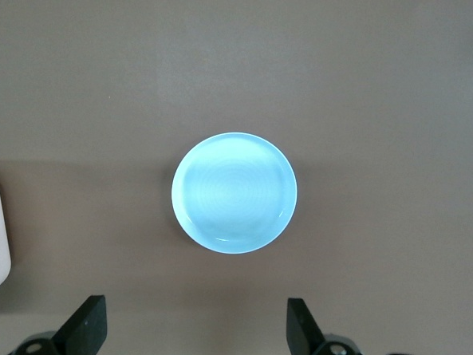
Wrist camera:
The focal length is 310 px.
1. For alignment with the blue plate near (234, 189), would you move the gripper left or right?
right
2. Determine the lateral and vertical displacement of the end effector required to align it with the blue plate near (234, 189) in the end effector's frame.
3.7 centimetres to the right, 2.9 centimetres up
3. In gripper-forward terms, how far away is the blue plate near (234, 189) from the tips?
30.9 centimetres
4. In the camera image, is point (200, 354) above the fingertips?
no
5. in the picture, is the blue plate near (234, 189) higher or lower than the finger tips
higher
